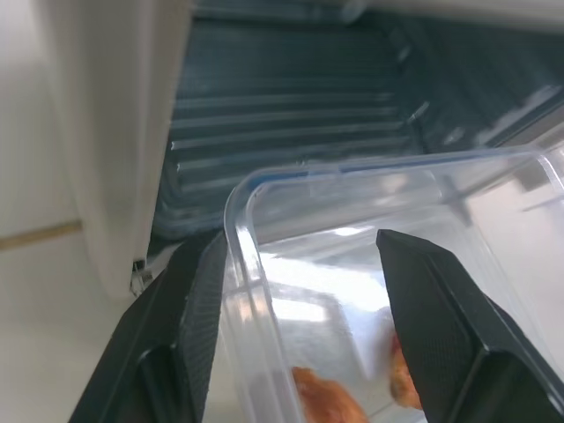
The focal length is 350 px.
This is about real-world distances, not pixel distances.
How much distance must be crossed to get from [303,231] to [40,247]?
0.134 meters

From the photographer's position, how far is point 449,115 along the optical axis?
0.882ft

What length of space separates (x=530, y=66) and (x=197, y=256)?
25.9cm

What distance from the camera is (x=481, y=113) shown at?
0.255 metres

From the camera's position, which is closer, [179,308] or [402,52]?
[179,308]

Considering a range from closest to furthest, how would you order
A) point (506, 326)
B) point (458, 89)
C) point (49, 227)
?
1. point (506, 326)
2. point (49, 227)
3. point (458, 89)

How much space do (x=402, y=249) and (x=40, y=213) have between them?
181mm

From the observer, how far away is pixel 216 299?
8.3cm

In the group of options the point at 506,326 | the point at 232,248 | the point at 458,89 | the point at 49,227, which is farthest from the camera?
the point at 458,89

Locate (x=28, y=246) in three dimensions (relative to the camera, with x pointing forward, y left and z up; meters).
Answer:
(0.169, 0.125, -0.016)

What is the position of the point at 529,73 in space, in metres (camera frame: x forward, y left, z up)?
(0.227, -0.164, 0.093)

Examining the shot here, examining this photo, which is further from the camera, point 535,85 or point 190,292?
point 535,85

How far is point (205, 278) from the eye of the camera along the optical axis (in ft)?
0.244

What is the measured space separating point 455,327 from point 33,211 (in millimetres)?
199

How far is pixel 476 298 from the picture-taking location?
65mm

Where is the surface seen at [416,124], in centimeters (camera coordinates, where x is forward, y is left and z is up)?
(26.9, -10.5, 6.9)

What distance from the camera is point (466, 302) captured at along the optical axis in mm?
64

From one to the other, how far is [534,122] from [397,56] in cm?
11.6

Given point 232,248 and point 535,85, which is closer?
point 232,248

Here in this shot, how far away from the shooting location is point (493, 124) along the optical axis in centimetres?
24.9

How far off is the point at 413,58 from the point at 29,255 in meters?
0.297

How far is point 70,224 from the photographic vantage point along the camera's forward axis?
0.586 feet

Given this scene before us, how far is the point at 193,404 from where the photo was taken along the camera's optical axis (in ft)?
0.217
